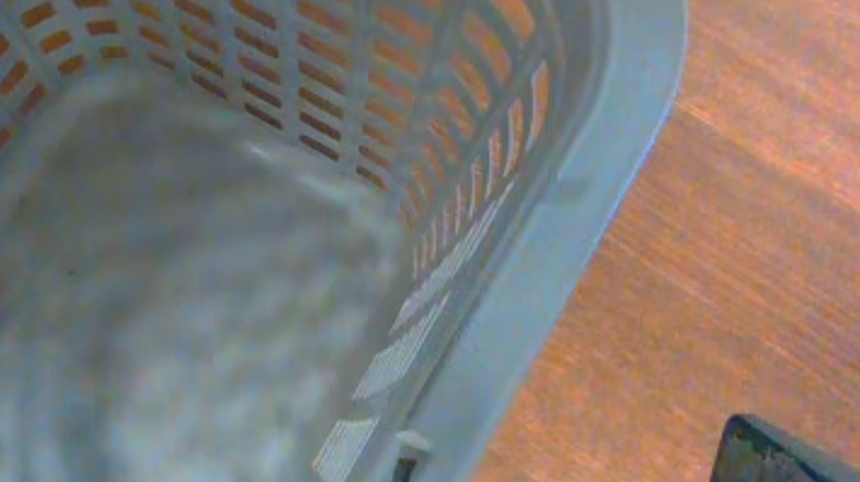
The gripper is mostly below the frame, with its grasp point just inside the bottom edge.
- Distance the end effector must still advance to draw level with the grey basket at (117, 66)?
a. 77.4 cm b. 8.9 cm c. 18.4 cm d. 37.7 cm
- d
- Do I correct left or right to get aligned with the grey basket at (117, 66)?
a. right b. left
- b
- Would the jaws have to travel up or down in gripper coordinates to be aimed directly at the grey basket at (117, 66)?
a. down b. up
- a
